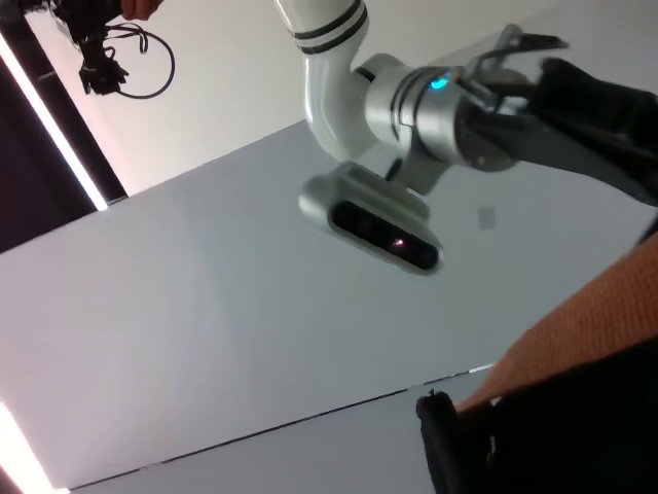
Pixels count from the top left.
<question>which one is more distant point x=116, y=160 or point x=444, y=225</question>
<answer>point x=116, y=160</answer>
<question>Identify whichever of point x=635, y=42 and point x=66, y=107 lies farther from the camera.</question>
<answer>point x=66, y=107</answer>
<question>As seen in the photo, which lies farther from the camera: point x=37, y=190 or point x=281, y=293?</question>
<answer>point x=37, y=190</answer>
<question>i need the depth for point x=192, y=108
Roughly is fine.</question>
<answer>approx. 2.1 m</answer>
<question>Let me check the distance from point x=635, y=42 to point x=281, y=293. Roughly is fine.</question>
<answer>approx. 0.5 m</answer>
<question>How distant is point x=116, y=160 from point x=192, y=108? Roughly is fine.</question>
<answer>approx. 0.5 m</answer>
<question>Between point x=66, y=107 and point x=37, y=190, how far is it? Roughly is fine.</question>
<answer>approx. 0.4 m</answer>
